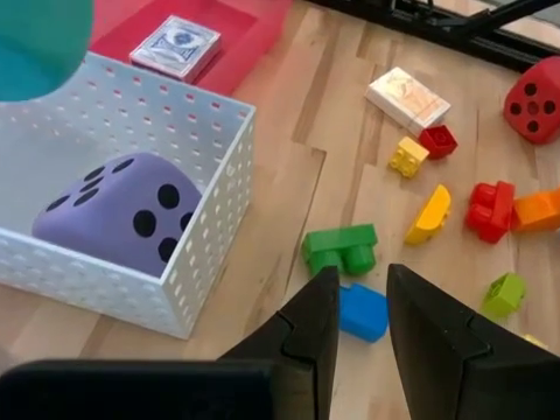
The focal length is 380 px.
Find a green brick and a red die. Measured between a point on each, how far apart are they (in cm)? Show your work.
Green brick: at (334, 246), depth ~ 32.9 cm
Red die: at (554, 95), depth ~ 46.0 cm
Difference across the image ~ 32.3 cm
Depth difference = 46.0 - 32.9 = 13.1 cm
Total distance = sqrt(difference across the image**2 + depth difference**2) = sqrt(32.3**2 + 13.1**2) = 34.9 cm
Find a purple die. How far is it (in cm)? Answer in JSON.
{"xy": [119, 216], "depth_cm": 22.3}
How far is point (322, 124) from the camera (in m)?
0.445
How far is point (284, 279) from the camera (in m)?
0.336
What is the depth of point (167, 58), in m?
0.418
